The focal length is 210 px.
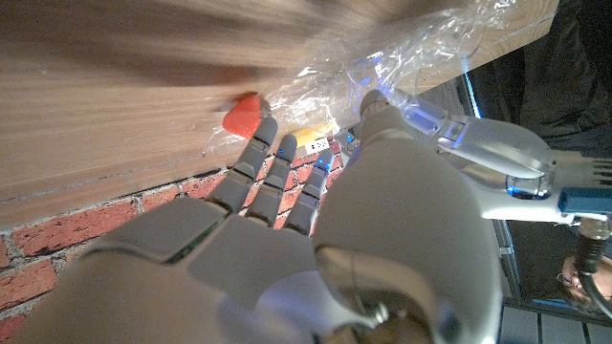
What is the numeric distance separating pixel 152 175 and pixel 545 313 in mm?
2329

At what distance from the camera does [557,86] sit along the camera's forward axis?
963 mm

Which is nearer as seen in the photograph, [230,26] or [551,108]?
[230,26]

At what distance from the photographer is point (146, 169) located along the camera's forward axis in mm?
348

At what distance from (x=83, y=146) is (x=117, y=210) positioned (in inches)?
16.89

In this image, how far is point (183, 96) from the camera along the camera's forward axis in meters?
0.164

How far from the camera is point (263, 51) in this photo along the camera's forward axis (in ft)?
0.476

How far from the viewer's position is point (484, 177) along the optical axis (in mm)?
173

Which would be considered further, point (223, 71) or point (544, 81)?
point (544, 81)

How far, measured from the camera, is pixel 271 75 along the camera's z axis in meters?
0.184

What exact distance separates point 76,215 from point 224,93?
54.2 centimetres

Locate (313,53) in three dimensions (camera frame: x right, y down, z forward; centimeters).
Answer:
(0.3, -9.5, 17.3)

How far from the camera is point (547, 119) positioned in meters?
1.032

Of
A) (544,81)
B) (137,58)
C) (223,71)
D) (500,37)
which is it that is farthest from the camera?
(544,81)

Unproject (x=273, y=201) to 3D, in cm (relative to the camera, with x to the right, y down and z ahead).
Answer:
(-2.1, 1.2, 12.5)

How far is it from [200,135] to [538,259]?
6.882 feet

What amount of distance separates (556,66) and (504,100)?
279mm

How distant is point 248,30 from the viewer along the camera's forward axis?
0.121m

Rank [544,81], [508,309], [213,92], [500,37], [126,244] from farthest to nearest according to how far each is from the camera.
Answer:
[508,309] > [544,81] > [500,37] > [213,92] > [126,244]

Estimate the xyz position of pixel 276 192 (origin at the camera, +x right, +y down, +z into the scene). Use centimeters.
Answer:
(-2.0, 0.7, 13.1)

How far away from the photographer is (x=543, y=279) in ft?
4.699

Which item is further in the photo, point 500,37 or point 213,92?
point 500,37

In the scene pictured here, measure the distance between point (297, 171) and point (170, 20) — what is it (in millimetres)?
817
